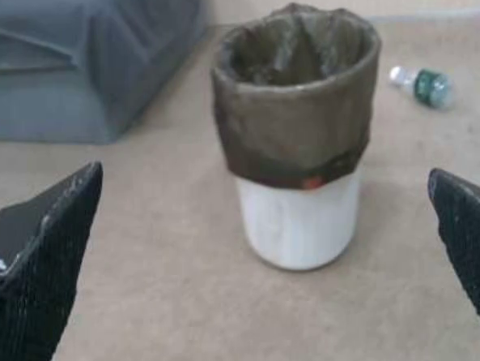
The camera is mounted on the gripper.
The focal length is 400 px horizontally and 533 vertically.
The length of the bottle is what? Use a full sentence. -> The true length of the bottle, not its pixel size, is 164 mm.
